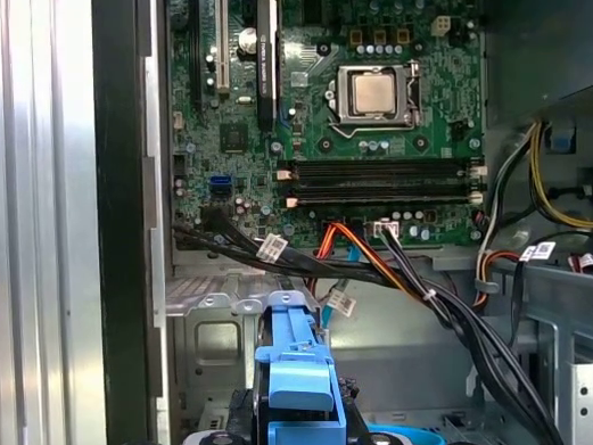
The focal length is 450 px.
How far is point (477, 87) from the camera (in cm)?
35.5
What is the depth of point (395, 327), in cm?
37.7
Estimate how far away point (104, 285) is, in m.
0.194
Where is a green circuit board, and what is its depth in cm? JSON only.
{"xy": [354, 10], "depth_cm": 35.1}
